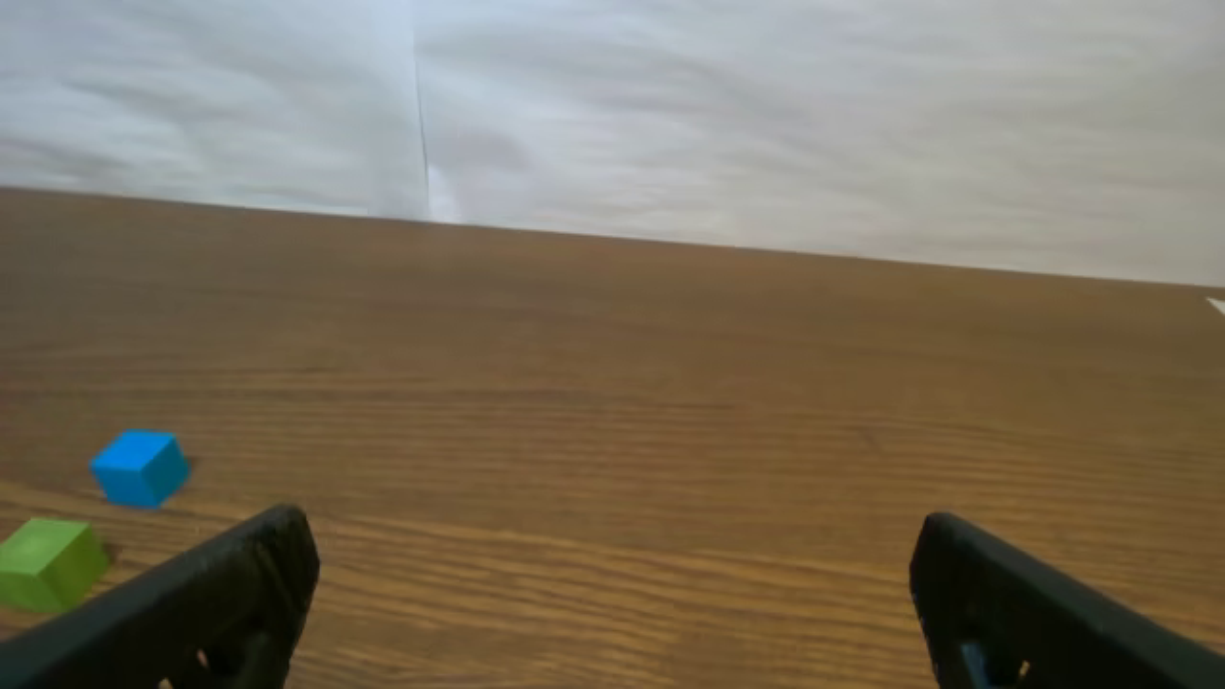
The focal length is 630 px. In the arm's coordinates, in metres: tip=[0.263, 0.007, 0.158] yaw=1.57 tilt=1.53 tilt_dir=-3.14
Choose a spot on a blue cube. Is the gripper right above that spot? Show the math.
Blue cube: pixel (140, 469)
Going straight down, the gripper lands: below the picture
Gap right in the picture ≈ -0.226 m
Gap up in the picture ≈ 0.158 m
Picture right, in the arm's axes = (cos(yaw), sin(yaw)) = (cos(1.57), sin(1.57)) = (0.001, 1.000)
Picture up, in the arm's axes = (-sin(yaw), cos(yaw)) = (-1.000, 0.001)
Move = gap right * picture right + gap up * picture up = -0.226 * (0.001, 1.000) + 0.158 * (-1.000, 0.001) = (-0.158, -0.226) m
Target = tip + move = (0.263, 0.007) + (-0.158, -0.226) = (0.105, -0.219) m
Distance to move = sqrt((-0.158)^2 + (-0.226)^2) = 0.276 m
Lined up (within 0.02 m)? 0.276 >= 0.02, so no
